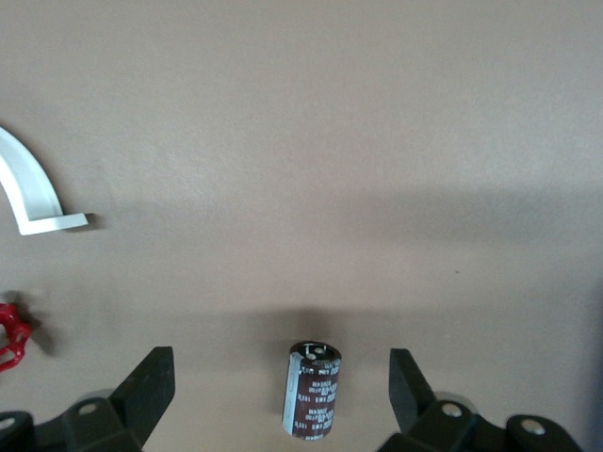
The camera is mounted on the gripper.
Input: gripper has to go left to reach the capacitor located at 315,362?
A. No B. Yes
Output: A. No
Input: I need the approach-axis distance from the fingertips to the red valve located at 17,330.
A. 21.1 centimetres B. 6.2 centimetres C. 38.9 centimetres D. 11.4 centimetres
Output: B. 6.2 centimetres
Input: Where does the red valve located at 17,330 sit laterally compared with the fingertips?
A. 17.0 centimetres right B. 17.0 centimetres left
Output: B. 17.0 centimetres left
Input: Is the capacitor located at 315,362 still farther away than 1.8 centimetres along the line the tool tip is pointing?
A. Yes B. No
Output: A. Yes
